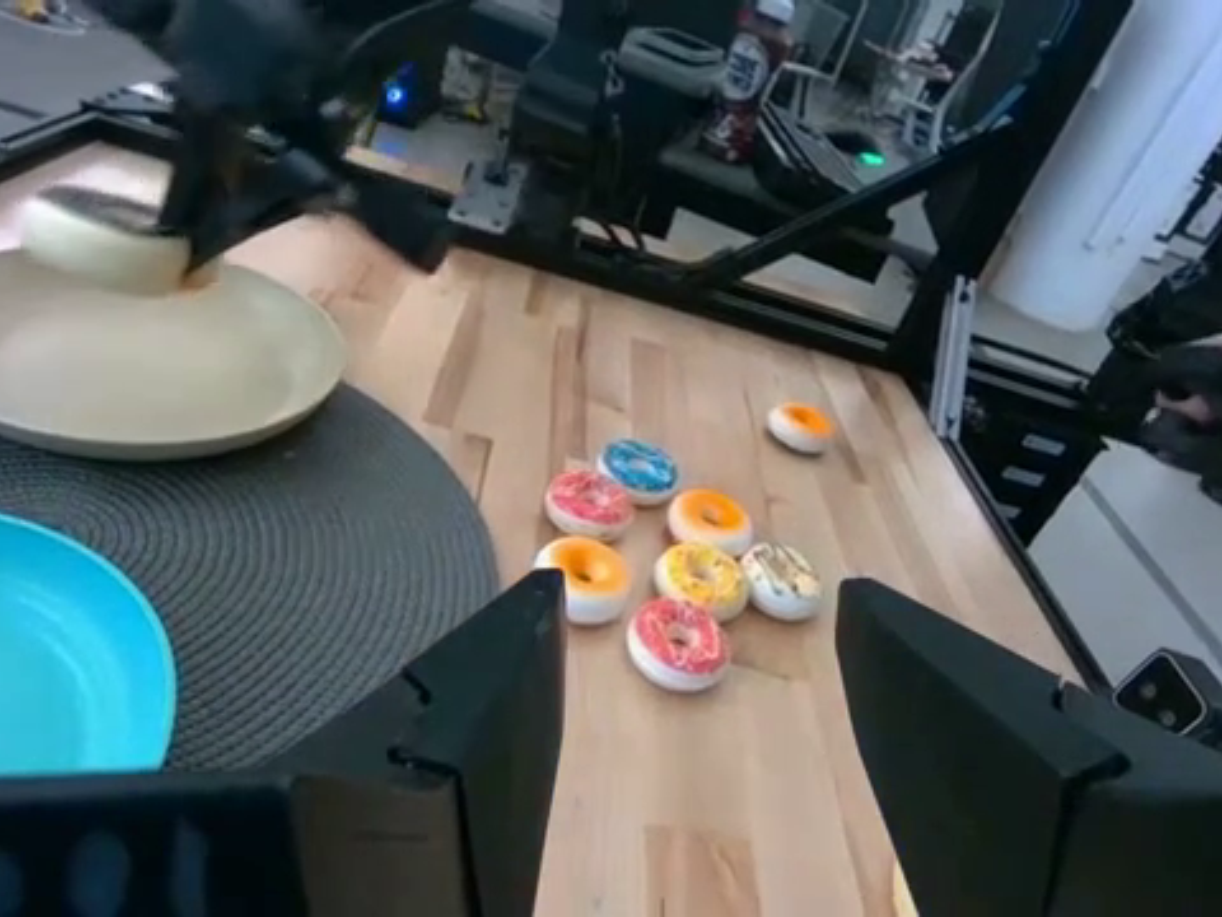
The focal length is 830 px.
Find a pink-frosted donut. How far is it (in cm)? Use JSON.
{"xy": [589, 500], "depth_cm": 43.4}
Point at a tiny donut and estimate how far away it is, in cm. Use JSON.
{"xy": [673, 632], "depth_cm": 37.0}
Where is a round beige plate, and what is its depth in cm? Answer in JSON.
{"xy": [98, 373], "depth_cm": 40.7}
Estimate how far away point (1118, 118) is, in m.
3.221
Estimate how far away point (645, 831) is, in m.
0.304
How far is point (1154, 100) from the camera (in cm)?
312.0
